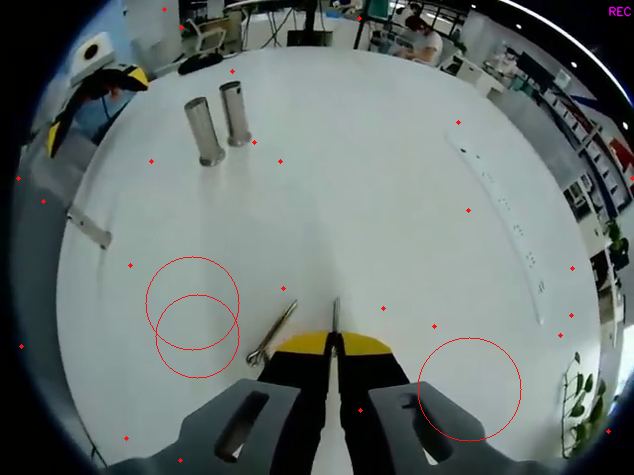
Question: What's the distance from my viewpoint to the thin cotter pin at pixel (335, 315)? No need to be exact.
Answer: about 129 mm

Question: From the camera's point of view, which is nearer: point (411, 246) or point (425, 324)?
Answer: point (425, 324)

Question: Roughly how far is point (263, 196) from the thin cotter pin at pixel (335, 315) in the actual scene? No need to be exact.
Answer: about 106 mm

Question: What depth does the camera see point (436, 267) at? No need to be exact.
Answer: about 155 mm

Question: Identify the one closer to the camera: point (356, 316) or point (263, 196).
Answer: point (356, 316)

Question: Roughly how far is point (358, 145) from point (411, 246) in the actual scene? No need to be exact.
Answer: about 118 mm

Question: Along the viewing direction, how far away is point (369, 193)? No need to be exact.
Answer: about 176 mm

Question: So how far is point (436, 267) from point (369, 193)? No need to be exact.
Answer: about 85 mm

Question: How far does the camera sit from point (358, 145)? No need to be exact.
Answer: about 202 mm

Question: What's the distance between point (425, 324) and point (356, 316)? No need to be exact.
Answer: about 55 mm

